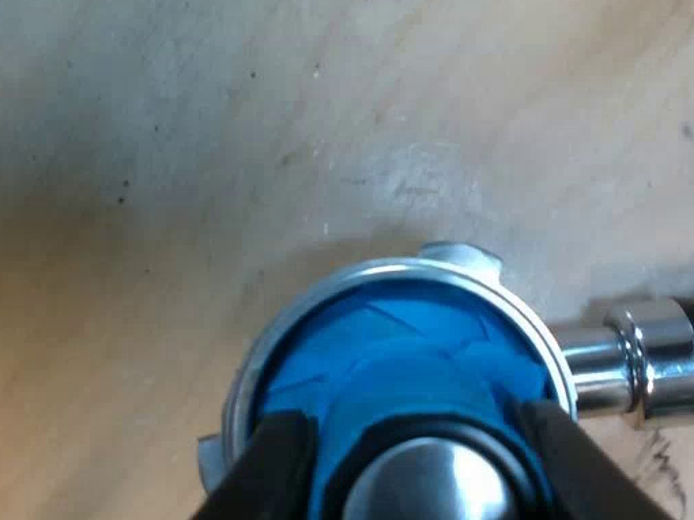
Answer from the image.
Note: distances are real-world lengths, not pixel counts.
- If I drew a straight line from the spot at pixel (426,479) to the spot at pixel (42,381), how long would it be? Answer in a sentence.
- Between the spot at pixel (426,479) and the spot at pixel (42,381), the distance is 0.111 m.
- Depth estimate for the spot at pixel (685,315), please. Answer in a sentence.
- Seen from the camera, the spot at pixel (685,315) lies at a depth of 0.163 m.
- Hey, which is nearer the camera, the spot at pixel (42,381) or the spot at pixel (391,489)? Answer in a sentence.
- From the camera's viewpoint, the closer of the spot at pixel (42,381) and the spot at pixel (391,489) is the spot at pixel (391,489).
